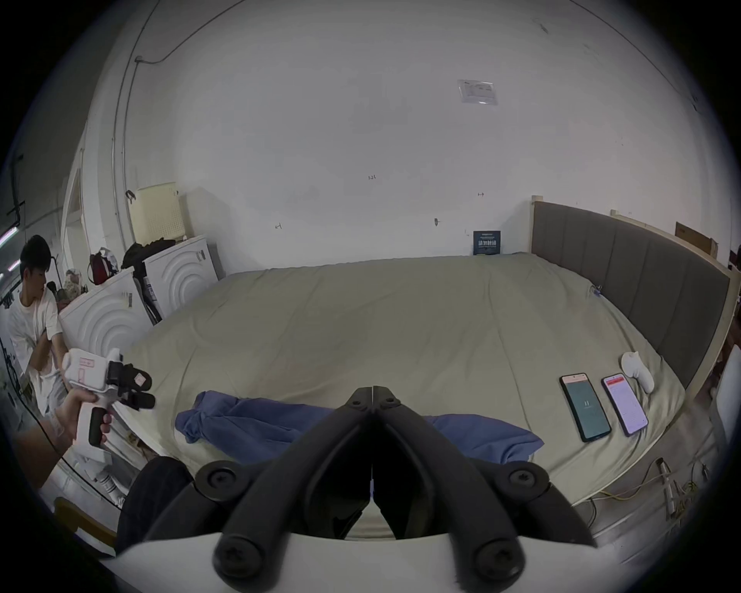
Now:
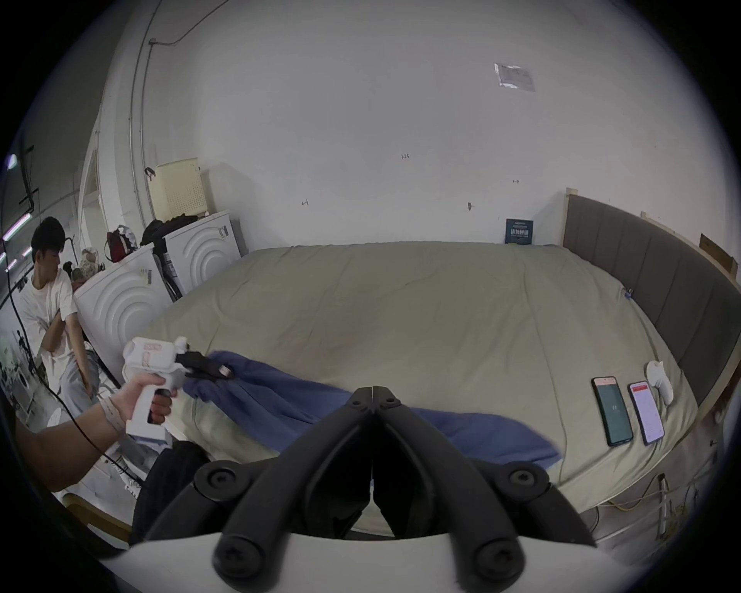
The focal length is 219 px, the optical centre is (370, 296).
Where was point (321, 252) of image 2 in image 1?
[294, 274]
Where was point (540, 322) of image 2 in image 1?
[504, 327]
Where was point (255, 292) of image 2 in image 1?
[231, 314]
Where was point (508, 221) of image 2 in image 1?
[476, 233]
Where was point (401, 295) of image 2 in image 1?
[367, 312]
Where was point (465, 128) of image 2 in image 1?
[429, 146]
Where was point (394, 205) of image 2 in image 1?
[363, 226]
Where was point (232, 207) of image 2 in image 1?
[209, 231]
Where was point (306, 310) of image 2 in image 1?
[277, 330]
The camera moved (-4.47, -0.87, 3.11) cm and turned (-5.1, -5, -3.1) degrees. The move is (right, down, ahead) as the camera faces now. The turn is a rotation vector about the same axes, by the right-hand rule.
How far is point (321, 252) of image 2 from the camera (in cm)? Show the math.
In image 1: (294, 274)
Lens distortion: small
Corrected for the turn = (294, 274) rotated by (5.1, 5, 3.1) degrees = (316, 251)
Disparity in x = 316 - 321 = -5 px, too small to triangulate
Depth by eye ≈ 113.0 cm
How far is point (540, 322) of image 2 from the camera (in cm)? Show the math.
In image 1: (504, 327)
Lens distortion: too large to triangulate
Depth by eye ≈ 45.5 cm
